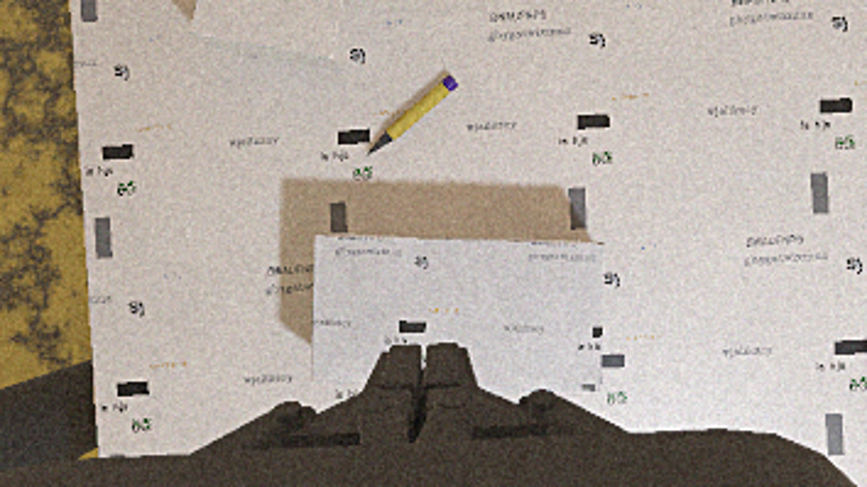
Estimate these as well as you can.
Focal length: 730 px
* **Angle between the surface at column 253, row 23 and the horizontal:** 0 degrees
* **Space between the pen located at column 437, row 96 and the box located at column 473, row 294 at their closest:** 5.8 cm
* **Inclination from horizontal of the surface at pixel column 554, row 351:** 0 degrees
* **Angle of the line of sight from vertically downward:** 6 degrees
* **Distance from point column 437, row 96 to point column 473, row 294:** 15.3 cm
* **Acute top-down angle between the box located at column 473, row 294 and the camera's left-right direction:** 1 degree
